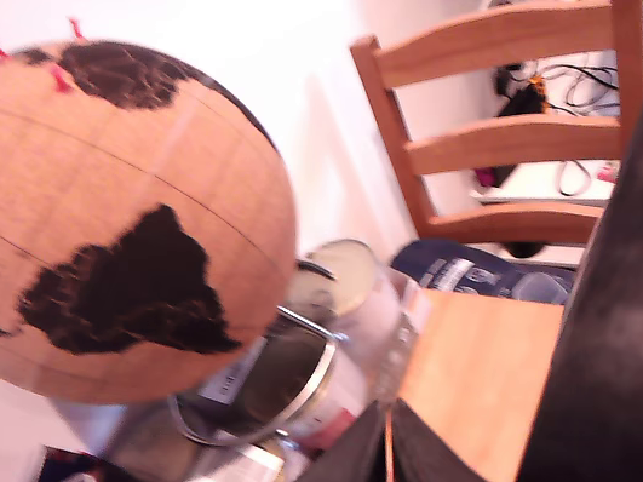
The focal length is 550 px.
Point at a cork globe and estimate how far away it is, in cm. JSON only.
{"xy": [119, 224], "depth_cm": 30.9}
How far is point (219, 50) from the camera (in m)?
0.669
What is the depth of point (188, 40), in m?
0.631
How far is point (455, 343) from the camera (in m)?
0.630
